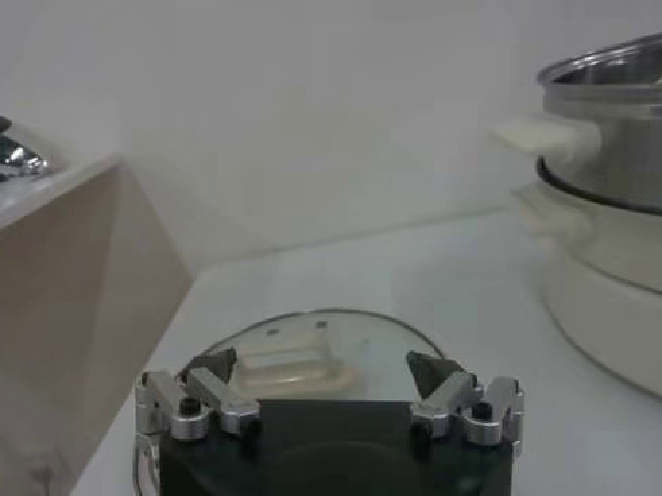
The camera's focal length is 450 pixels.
Operator: What's the range from the camera to point (455, 266) (m)? Reply in plain English.
Robot: Measured from the camera, point (455, 266) is 0.551 meters away.
Operator: What's the range from the camera to point (473, 174) (m)? Reply in plain English.
Robot: Measured from the camera, point (473, 174) is 0.646 meters away.
Operator: What's the range from the camera to point (650, 73) (m)? Reply in plain English.
Robot: Measured from the camera, point (650, 73) is 0.405 meters away.
Operator: What's the range from the camera to point (57, 228) (m)? Reply in plain English.
Robot: Measured from the camera, point (57, 228) is 0.684 meters away.
Operator: What's the range from the camera to point (548, 120) (m)? Reply in plain English.
Robot: Measured from the camera, point (548, 120) is 0.311 meters away.
Operator: What's the range from the camera to point (434, 47) (m)? Reply in plain English.
Robot: Measured from the camera, point (434, 47) is 0.576 meters away.
Operator: Along the viewing direction, how far away is point (244, 417) (m)? Reply in plain English.
Robot: Along the camera's viewing axis, point (244, 417) is 0.147 meters out.
Operator: Report the point-to-point distance between point (434, 47) and point (57, 228). Measure in m. Reply in plain English.
Robot: From point (434, 47) to point (57, 228) it is 0.624 meters.
